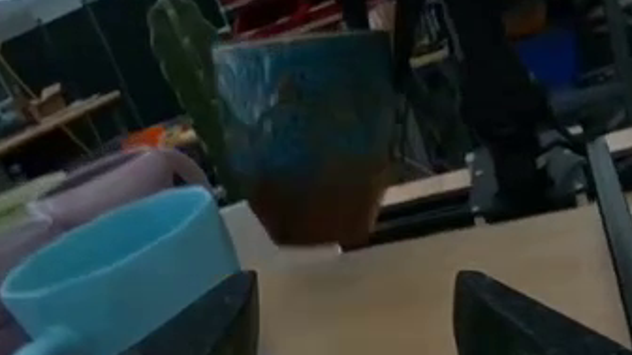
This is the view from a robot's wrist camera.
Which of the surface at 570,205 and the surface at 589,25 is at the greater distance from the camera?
The surface at 589,25.
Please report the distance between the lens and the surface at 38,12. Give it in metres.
4.63 metres.
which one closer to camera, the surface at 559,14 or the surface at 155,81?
The surface at 559,14.
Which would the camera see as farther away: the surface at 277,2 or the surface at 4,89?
The surface at 4,89.
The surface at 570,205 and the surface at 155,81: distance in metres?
3.54 metres.
